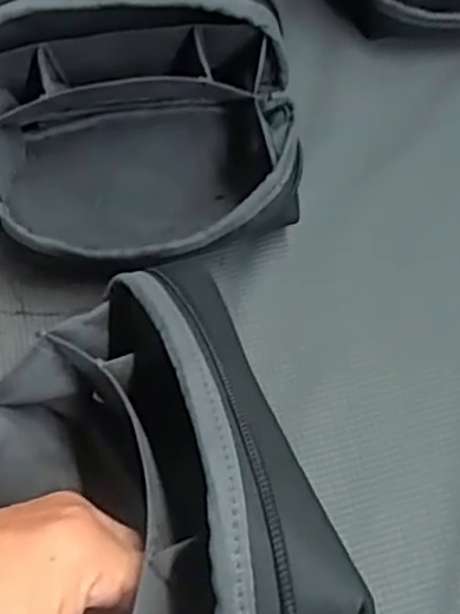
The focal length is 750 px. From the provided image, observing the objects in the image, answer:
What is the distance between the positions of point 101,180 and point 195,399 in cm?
22.1

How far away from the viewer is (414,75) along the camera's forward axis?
1.531 feet

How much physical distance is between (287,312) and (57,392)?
0.450 feet

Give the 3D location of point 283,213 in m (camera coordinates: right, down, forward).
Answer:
(0.028, -0.050, 0.393)

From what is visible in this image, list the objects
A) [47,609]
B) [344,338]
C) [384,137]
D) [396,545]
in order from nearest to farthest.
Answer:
[47,609]
[396,545]
[344,338]
[384,137]

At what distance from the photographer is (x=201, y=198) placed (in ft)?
1.386

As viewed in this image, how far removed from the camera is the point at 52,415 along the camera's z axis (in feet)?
1.092

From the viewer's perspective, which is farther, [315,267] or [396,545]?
[315,267]

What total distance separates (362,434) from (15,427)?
0.165m

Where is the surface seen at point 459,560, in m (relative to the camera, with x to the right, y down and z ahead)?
(0.103, 0.113, 0.350)

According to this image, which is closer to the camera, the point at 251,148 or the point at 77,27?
the point at 77,27

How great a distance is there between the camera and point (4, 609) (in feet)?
0.712

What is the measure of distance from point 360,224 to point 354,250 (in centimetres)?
1.8

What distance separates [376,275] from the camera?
416 millimetres

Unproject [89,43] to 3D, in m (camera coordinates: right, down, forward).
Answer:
(-0.073, -0.137, 0.379)

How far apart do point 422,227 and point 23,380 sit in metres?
0.241

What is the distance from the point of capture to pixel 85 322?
0.308 m

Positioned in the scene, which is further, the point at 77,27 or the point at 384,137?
the point at 384,137

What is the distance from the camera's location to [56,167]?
422 millimetres

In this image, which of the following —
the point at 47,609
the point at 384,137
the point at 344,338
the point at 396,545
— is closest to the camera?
the point at 47,609

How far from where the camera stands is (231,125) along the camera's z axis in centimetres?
42.3

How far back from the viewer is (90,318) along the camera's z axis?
309 millimetres

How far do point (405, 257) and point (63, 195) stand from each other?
0.196m
